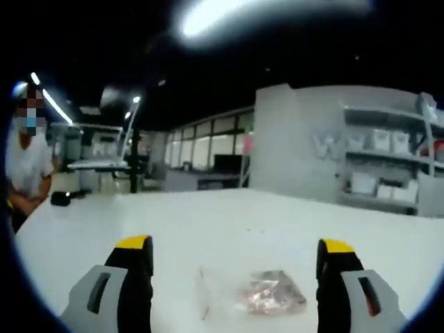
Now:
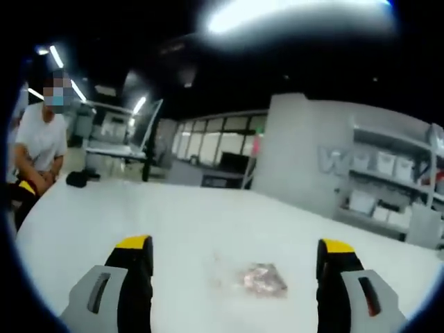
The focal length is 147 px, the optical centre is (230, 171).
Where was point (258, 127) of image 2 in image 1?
[247, 125]
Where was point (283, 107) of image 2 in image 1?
[269, 101]
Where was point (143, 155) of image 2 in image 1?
[125, 164]
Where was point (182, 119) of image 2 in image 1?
[171, 129]
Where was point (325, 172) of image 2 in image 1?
[320, 158]
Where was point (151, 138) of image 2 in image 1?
[134, 147]
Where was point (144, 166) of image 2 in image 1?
[130, 176]
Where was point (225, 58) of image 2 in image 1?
[203, 60]
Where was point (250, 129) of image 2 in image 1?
[238, 128]
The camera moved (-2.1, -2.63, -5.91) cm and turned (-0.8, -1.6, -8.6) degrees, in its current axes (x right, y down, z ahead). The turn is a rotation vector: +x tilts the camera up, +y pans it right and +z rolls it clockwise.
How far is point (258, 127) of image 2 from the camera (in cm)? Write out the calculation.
Match in image 1: (247, 125)
Lens distortion: small
Corrected for the turn = (247, 125) rotated by (0.8, 1.6, 8.6) degrees = (258, 126)
Parallax in y = 126 − 127 = -1 px, too small to triangulate
Estimated depth ≈ 375.6 cm
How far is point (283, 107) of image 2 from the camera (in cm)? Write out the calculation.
Match in image 1: (269, 101)
Lens distortion: too large to triangulate
Estimated depth ≈ 292.7 cm
